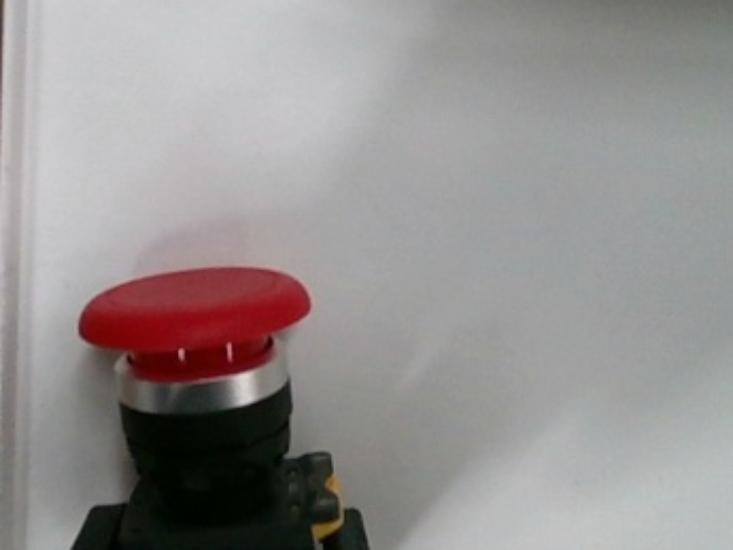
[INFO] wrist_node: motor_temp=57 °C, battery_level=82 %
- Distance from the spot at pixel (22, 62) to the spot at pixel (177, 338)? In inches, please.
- Roughly 2.6 in
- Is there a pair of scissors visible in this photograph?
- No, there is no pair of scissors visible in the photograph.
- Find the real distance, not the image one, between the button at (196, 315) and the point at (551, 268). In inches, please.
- Roughly 3.0 in
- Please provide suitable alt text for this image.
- A red mushroom-head push button with a black base against a pale background.
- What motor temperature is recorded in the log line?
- The recorded motor temperature is 57 °C.
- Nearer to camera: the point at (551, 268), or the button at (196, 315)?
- The button
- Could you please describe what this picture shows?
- The picture shows a red mushroom-shaped push button with a silver collar and a black body, set against a plain whitish-grey surface.
